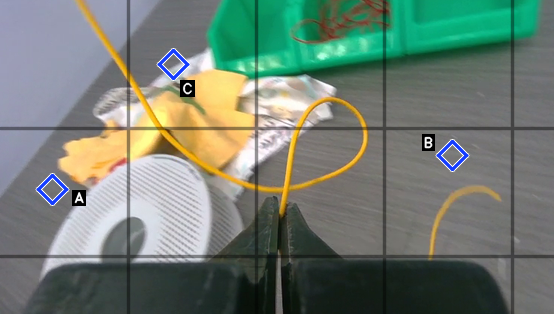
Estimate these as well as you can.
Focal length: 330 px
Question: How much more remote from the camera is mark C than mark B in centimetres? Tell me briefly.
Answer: Roughly 28.4 centimetres.

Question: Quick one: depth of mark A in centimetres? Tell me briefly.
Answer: Close to 52.5 centimetres.

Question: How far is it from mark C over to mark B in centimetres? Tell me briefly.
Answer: That's roughly 48.0 centimetres.

